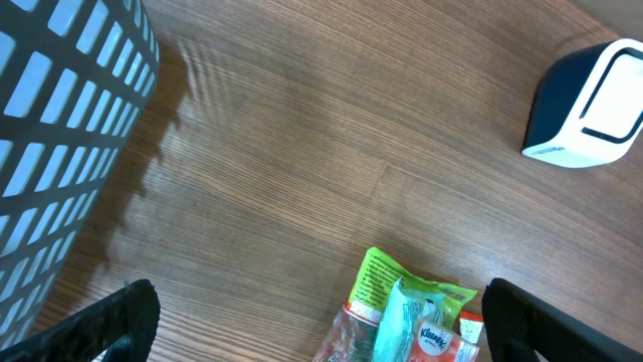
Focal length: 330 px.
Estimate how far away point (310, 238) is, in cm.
34.4
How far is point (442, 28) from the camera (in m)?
0.367
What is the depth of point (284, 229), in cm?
33.8
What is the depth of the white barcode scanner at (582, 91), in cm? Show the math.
Actual size ≈ 12.6 cm
Opposite edges: (582, 50), (582, 167)
Size in the image = 167 - 50 = 117 px
Distance = focal length * actual size / size in the image = 330 * 12.6 / 117 = 35.5 cm
